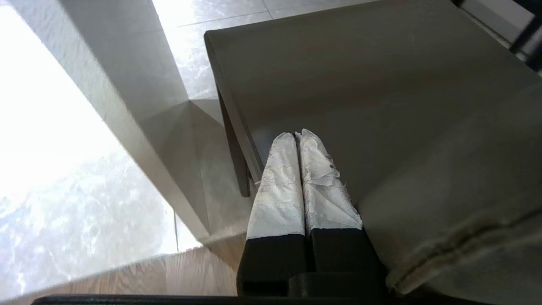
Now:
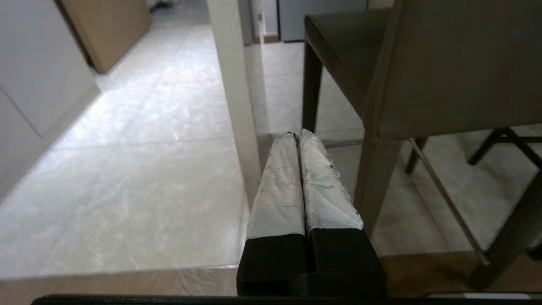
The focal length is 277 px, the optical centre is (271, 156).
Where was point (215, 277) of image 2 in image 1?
[156, 268]
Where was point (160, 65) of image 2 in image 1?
hidden
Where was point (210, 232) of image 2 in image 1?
[142, 223]
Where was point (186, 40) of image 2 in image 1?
out of view
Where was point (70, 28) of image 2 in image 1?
out of view
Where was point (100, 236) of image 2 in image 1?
[15, 254]
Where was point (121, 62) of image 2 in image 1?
out of view
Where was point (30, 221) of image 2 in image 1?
out of view
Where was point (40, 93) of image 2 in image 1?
out of view
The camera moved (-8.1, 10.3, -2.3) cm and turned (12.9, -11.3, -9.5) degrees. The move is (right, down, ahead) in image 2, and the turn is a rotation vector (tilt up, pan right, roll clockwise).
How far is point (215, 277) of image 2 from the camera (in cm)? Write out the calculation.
Same point in image 1: (156, 268)
Lens distortion: small
Without the rotation = (156, 268) rotated by (-12.9, 11.3, 9.5) degrees = (184, 320)
Disparity in y = 320 − 277 = 43 px
Pixels from centre = 320 − 156 = 164 px
Depth = (focal length × move down − pixels from centre × move ahead) ÷ disparity = (277 × 10.3 − 164 × (-2.3)) ÷ 43 = (2853.1 − (-377.2)) ÷ 43 = 3230.3 ÷ 43 = 75.1 cm
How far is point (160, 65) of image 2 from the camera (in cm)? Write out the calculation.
Same point in image 1: hidden, so can't triangulate
Depth ≈ 191.5 cm
